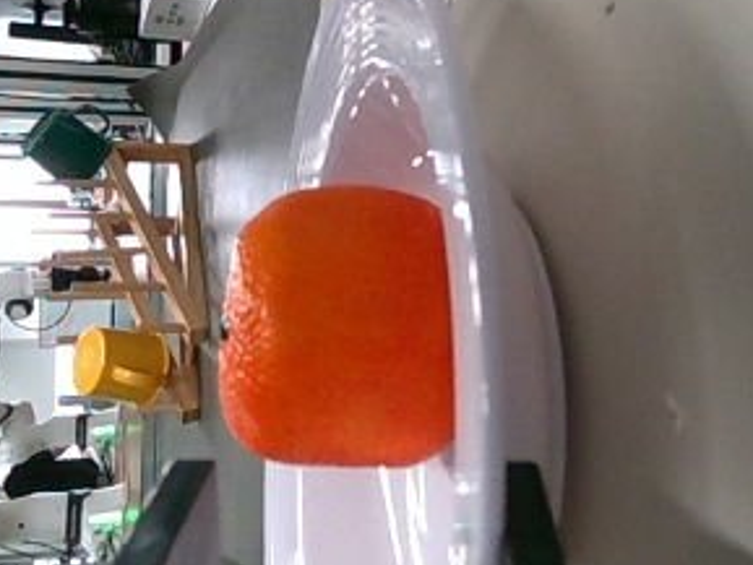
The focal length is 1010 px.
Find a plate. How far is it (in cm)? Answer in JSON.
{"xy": [381, 558], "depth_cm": 27.1}
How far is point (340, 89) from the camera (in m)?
0.284
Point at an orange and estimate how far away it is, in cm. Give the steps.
Pixel: (337, 365)
Edge pixels: (336, 186), (336, 464)
Span in pixels = 464 - 186 = 278 px
Real span ≈ 6.0 cm
Distance from the camera = focal length · real span / span in pixels = 1010 · 6.0 / 278 = 21.8 cm
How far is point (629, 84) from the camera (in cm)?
18.3
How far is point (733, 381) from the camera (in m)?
0.148
